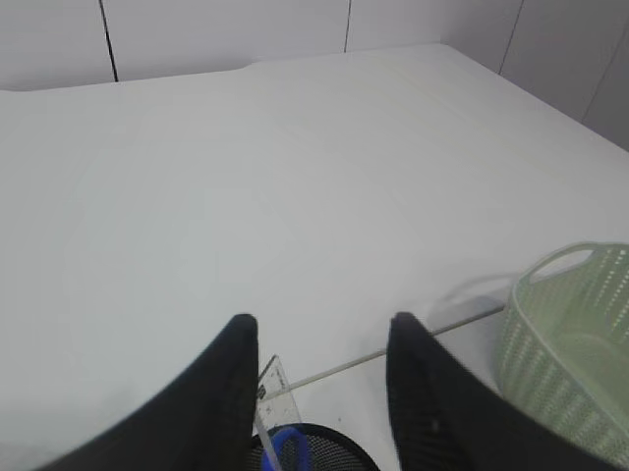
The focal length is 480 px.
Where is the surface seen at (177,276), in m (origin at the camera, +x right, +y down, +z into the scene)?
(-0.126, 0.052, 0.444)

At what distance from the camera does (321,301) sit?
0.433m

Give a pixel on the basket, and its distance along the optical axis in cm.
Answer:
[580,343], 41.3 cm

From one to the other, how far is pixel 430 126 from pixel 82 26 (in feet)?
1.701

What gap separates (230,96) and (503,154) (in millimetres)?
399

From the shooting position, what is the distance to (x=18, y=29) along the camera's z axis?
0.666 m

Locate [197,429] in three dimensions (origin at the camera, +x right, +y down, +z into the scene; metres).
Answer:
(-0.017, 0.031, 0.071)

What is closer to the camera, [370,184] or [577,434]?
[577,434]

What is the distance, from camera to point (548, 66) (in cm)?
110.8

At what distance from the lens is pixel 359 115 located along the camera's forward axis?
70.8 cm

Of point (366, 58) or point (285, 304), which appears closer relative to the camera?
point (285, 304)

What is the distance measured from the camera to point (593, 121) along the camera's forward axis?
1246 millimetres

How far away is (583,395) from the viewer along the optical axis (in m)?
0.278

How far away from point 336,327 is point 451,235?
0.590ft

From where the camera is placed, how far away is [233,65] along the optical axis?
821 millimetres

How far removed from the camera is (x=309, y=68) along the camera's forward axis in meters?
0.827

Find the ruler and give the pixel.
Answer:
(276, 388)

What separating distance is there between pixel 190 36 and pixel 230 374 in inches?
30.17

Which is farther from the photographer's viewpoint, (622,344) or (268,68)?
(268,68)
